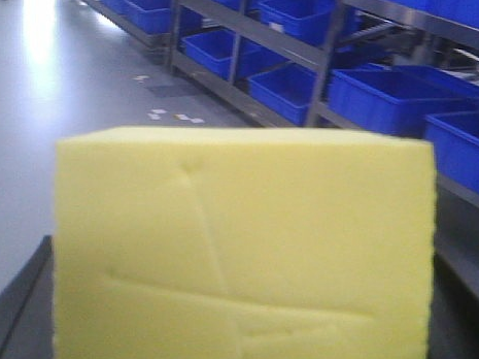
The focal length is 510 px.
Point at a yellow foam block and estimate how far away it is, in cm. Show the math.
Pixel: (241, 260)
Opposite edges: (54, 260), (431, 263)
Apparent size = √((431 − 54)² + (263 − 260)²) = 377 px
Real size ≈ 6.1 cm
Distance from the camera = focal length × real size ÷ apparent size = 510 × 6.1 ÷ 377 = 8.3 cm
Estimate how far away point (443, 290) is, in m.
0.10
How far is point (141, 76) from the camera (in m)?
3.04
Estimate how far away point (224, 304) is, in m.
0.08
